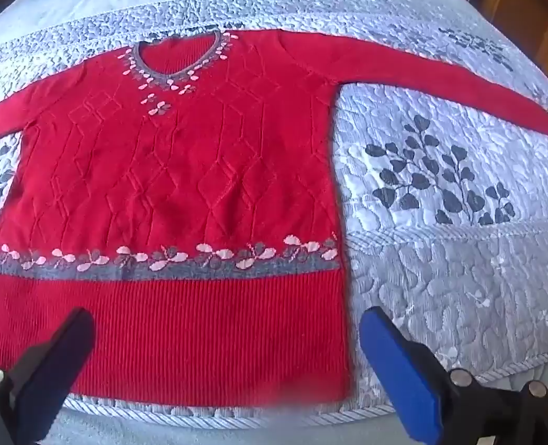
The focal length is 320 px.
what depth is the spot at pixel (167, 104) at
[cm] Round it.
40

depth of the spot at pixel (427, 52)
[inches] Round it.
18

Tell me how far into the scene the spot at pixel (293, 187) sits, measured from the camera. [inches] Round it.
12

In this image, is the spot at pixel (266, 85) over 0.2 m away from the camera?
yes

